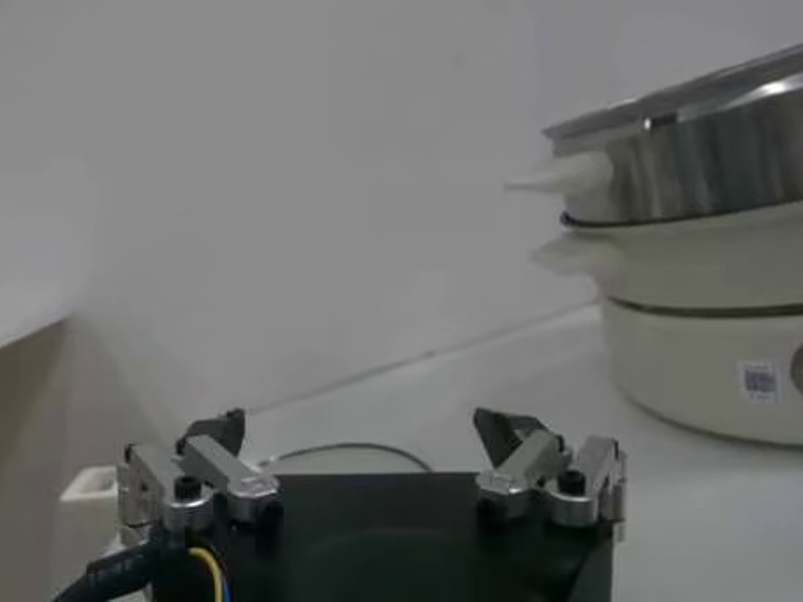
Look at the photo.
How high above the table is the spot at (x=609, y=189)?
172 millimetres
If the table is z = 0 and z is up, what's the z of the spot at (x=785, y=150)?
173 millimetres
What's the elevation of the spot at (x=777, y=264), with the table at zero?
116 millimetres
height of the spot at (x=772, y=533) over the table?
0 millimetres
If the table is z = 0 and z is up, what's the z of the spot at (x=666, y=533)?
0 millimetres
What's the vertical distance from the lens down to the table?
225 millimetres
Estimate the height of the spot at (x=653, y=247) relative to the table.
133 millimetres
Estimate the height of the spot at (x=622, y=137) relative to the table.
201 millimetres
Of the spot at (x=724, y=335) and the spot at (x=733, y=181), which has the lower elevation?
the spot at (x=724, y=335)
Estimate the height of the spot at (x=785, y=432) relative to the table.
22 millimetres
